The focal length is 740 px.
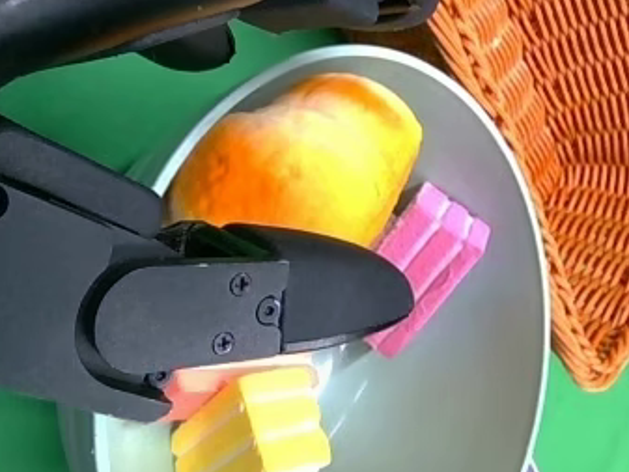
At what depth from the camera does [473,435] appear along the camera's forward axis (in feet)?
1.004

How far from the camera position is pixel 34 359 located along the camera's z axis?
0.332ft

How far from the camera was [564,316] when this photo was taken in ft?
1.046

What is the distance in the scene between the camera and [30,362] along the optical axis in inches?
3.97

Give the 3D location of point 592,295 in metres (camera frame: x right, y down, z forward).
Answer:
(0.146, 0.031, 0.389)

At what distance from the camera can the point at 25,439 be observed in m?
0.259

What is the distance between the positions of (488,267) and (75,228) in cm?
23.0

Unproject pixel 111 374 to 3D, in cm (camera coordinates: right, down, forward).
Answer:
(-3.1, 2.1, 11.3)

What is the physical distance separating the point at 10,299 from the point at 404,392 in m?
0.250

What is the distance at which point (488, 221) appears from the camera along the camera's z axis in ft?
0.969

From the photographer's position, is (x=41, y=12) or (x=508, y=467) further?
(x=508, y=467)

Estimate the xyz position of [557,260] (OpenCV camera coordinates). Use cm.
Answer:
(10.1, 1.0, 30.8)

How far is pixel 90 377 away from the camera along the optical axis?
4.20 inches

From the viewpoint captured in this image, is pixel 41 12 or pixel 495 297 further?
pixel 495 297

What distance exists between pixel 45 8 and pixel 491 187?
23.2 centimetres

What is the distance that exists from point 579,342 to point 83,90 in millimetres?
234

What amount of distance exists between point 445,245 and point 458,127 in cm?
4.8

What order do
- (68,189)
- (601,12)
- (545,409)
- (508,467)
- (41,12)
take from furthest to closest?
(545,409)
(601,12)
(508,467)
(68,189)
(41,12)

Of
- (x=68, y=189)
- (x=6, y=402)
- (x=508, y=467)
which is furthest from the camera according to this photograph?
(x=508, y=467)

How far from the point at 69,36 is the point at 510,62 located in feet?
1.215

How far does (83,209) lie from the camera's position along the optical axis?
0.365 feet

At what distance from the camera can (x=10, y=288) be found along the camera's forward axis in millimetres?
97
